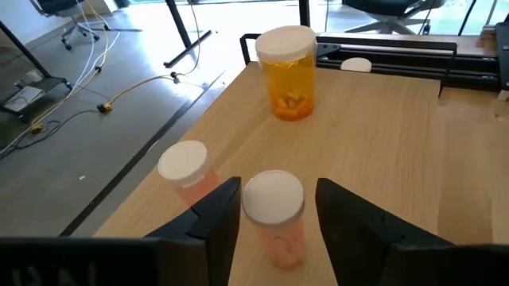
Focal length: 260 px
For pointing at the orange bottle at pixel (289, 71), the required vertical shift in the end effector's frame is up.
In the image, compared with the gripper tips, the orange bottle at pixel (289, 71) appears higher.
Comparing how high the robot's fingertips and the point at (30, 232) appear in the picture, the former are higher.
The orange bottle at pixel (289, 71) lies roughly 11.0 centimetres from the fingertips.
